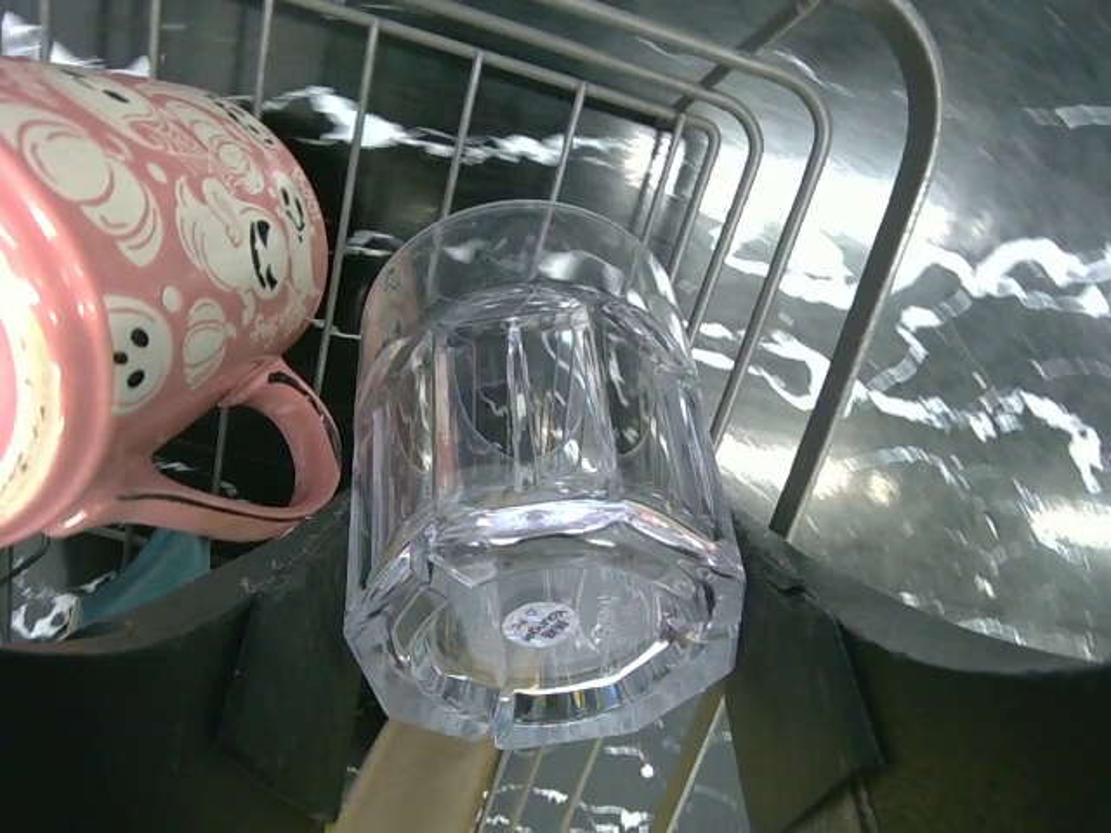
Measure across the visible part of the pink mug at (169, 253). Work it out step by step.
Actual size ≈ 10.5 cm
Edges: (169, 84), (169, 526)
Apparent size = 526 − 84 = 442 px
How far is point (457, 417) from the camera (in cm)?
10.8
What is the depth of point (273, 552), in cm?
10.7
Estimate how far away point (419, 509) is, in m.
0.101
